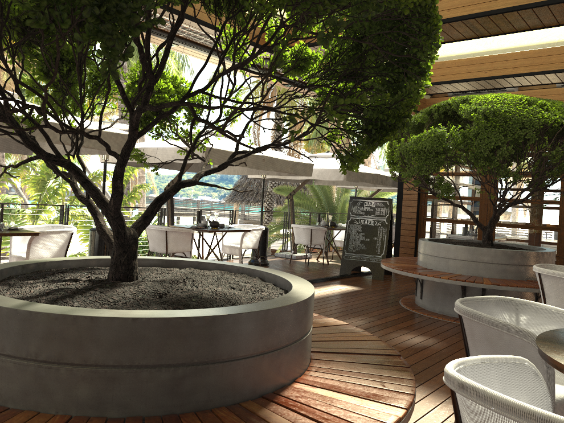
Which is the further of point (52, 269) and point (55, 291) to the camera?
point (52, 269)

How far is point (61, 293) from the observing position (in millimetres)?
2049

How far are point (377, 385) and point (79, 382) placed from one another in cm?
115

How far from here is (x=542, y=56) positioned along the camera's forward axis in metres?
6.10

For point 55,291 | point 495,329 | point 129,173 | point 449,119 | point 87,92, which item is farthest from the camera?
point 129,173

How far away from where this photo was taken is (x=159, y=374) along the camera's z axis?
1.69 meters

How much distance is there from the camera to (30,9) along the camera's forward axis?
3.70 feet

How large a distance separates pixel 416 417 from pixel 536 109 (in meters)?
3.66

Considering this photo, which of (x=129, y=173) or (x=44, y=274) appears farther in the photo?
(x=129, y=173)

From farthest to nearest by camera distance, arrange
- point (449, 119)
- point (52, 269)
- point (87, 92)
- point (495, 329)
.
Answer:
point (449, 119) > point (87, 92) > point (52, 269) > point (495, 329)

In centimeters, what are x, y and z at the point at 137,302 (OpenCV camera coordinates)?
(-57, 36, 199)

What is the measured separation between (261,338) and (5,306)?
34.9 inches

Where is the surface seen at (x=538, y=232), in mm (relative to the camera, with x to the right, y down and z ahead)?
(4389, 359, 8673)

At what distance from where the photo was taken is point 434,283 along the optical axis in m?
6.13

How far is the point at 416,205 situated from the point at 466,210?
3.60m

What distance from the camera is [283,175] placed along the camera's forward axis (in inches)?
337

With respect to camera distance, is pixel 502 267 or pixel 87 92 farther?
pixel 502 267

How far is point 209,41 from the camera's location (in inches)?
222

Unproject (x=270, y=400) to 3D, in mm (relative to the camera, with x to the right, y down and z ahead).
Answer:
(-41, 695, 1872)

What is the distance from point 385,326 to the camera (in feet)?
17.5

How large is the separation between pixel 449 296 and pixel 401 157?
1.96 m

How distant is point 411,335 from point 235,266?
2662 millimetres

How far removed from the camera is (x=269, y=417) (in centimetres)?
172
